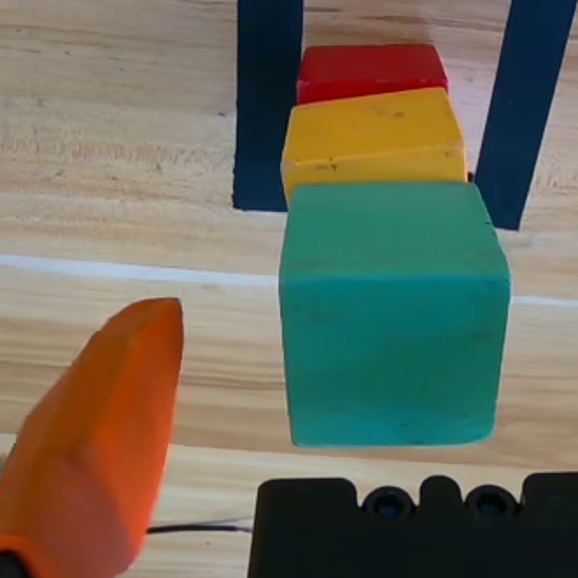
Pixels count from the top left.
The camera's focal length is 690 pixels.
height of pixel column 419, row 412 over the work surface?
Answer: 12.2 cm
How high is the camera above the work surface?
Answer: 22.0 cm
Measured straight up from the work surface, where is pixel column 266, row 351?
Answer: 0.0 cm
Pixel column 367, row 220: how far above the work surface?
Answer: 10.0 cm
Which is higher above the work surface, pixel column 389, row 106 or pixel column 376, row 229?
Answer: Pixel column 376, row 229
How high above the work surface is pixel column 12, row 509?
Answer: 16.4 cm
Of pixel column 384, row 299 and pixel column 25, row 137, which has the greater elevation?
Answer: Pixel column 384, row 299
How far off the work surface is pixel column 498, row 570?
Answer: 17.7 cm
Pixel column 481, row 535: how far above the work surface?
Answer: 17.3 cm
